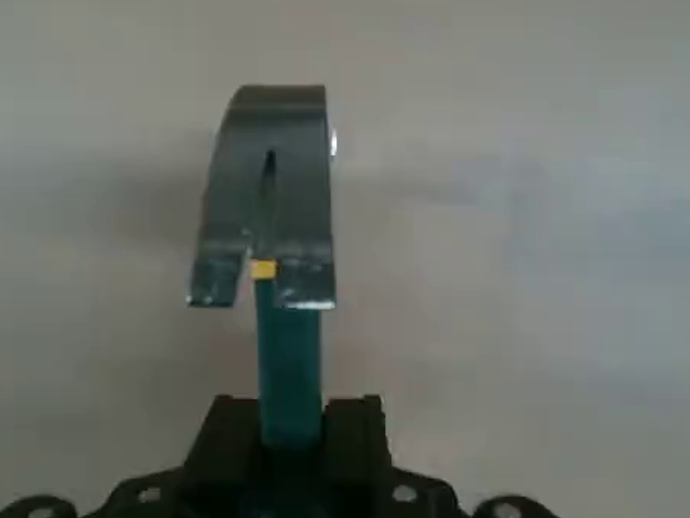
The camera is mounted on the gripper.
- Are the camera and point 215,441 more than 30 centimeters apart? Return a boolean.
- False
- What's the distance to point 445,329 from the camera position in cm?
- 25.0 centimeters.
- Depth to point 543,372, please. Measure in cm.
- 25.1 centimeters.
